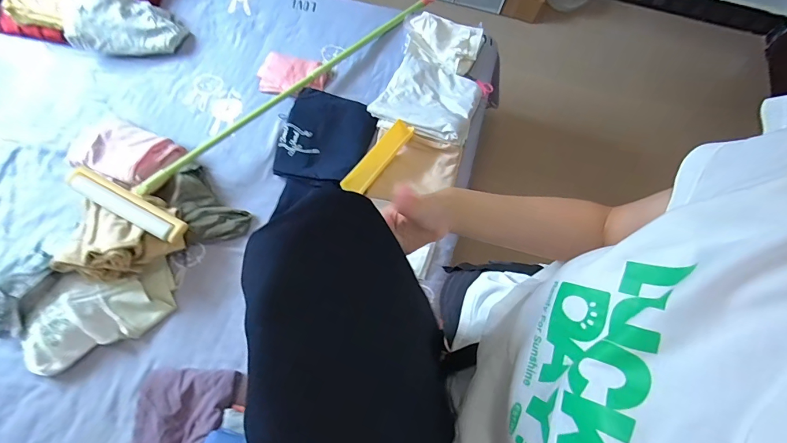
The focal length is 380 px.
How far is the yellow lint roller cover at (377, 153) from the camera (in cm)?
103.8
